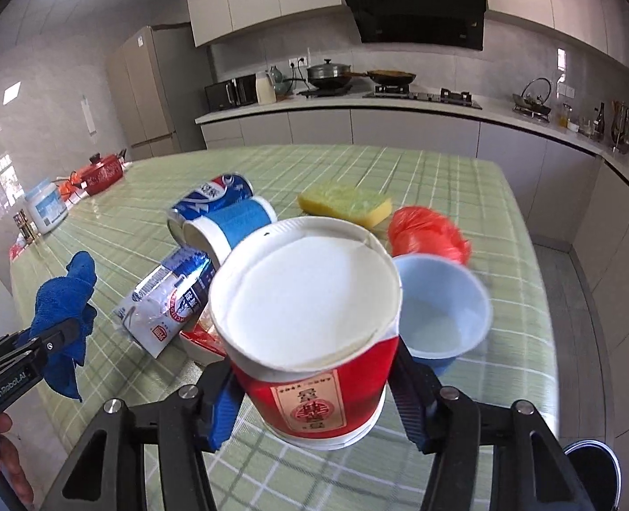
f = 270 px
From the lens, the red paper cup at <310, 331> is about 7 cm away.
From the lens, the point at <308, 212> is about 33 cm away.
The estimated depth of the point at <299, 497> from the camera is 11 cm.
The point at <366, 460> appears at a camera distance of 12 cm.
